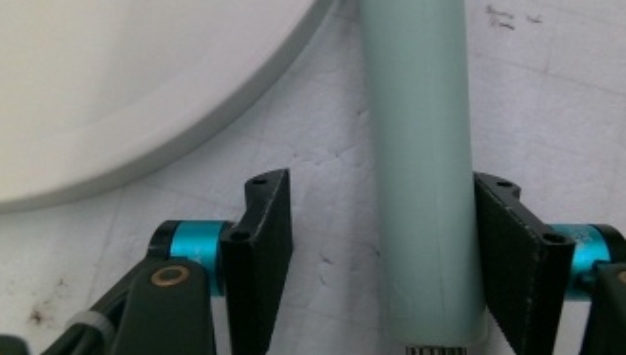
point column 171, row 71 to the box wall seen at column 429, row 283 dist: Can't see any box wall.
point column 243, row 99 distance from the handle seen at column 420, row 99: 4.6 centimeters.
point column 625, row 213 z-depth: 10.7 centimeters.
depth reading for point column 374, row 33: 9.7 centimeters.
